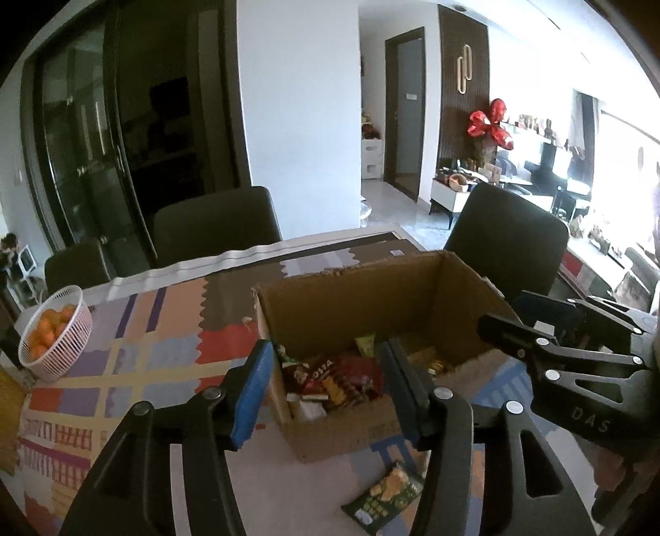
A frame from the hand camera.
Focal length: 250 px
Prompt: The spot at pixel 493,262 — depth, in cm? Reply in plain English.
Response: The range from the camera to the spot at pixel 493,262 is 64.4 centimetres.

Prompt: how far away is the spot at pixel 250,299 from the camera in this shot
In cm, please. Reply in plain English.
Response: From the viewpoint of this photo, the spot at pixel 250,299 is 45.1 centimetres away.

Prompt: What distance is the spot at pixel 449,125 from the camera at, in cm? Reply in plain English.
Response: The spot at pixel 449,125 is at a depth of 189.1 centimetres.

